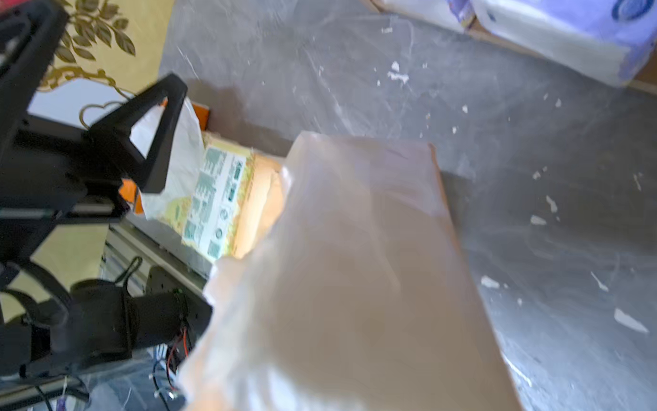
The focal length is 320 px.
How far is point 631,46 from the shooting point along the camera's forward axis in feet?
0.440

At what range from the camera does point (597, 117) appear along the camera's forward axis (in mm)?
197

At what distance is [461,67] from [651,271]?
0.181m

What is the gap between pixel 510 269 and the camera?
0.227 meters

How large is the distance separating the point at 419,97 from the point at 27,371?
1.459 ft

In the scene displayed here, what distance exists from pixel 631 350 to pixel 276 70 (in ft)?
1.320

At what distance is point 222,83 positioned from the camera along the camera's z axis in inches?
18.46

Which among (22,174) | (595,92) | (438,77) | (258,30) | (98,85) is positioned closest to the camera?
(22,174)

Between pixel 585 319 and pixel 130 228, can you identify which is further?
pixel 130 228

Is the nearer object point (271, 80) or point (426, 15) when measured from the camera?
point (426, 15)

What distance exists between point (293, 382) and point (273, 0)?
0.455 metres

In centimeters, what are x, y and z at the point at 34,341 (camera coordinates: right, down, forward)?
(-29.2, 12.4, 35.2)

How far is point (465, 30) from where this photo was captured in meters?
0.228

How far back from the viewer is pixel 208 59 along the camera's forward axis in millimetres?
498

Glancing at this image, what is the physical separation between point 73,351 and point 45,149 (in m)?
0.240

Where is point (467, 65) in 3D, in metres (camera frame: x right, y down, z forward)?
(0.116, -0.109, 0.252)

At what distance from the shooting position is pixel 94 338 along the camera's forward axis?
1.202 ft

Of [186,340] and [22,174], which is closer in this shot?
[22,174]

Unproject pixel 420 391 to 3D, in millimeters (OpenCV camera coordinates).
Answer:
(18, 32, 62)

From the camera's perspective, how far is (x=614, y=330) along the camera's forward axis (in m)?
0.191

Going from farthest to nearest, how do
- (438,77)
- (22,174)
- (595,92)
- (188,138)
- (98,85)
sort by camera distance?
(98,85), (188,138), (438,77), (595,92), (22,174)

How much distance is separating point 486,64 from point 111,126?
0.938 ft

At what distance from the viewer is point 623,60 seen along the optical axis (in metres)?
0.144
